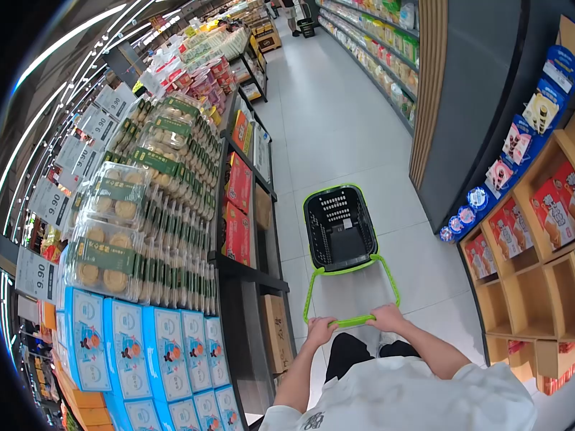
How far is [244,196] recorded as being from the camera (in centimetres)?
150.6

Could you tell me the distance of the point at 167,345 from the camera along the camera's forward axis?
0.475 metres

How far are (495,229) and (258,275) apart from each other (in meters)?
1.429

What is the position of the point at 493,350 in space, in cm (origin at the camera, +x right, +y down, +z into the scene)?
(141.3, 95.0, 79.4)

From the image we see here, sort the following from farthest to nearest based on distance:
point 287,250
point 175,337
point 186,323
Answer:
point 287,250, point 186,323, point 175,337

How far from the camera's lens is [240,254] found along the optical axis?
1.221 metres

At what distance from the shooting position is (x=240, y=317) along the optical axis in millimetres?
1139

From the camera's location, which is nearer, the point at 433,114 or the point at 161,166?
the point at 161,166

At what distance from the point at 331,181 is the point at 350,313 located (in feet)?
3.810

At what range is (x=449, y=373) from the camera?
0.992ft

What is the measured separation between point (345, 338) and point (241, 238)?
0.800 m

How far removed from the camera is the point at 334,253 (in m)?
1.599

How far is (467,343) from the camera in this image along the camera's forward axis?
1001mm

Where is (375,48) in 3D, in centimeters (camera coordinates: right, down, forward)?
(97.4, -214.9, 201.3)

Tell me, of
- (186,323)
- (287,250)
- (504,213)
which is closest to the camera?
(186,323)

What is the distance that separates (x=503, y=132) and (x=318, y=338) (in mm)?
909

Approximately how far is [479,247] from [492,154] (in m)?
0.781

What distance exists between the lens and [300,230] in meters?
1.904

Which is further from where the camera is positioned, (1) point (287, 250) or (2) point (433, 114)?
(1) point (287, 250)

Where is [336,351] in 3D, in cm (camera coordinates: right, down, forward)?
(19.3, 58.0, 79.5)

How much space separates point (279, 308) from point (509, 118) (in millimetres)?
1588

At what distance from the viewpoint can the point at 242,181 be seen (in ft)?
4.913

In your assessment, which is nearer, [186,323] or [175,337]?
[175,337]
